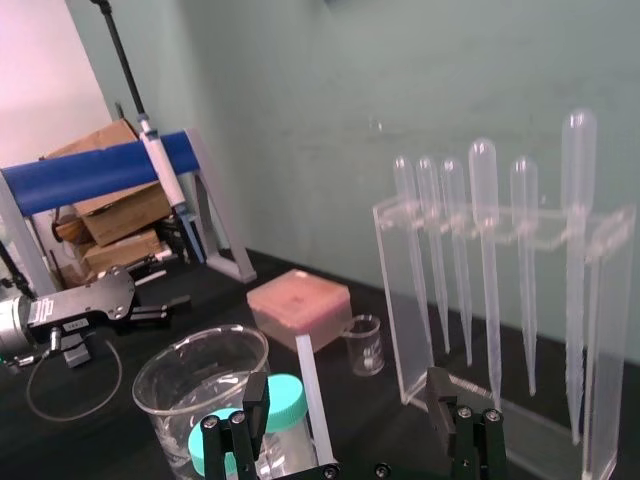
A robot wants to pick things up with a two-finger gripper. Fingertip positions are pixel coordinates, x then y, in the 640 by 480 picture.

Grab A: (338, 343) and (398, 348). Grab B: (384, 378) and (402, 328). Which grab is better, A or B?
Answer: A

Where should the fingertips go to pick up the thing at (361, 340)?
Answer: [[336, 355], [393, 345]]

